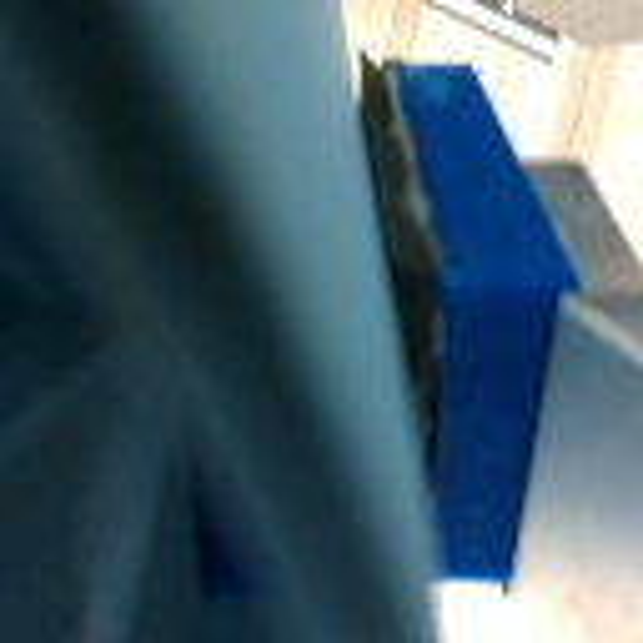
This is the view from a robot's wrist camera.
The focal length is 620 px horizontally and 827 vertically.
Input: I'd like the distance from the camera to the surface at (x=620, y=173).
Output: Roughly 71.4 cm.
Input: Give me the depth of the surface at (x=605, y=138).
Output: Roughly 70.4 cm.
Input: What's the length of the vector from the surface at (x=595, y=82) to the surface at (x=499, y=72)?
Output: Roughly 11.6 cm.
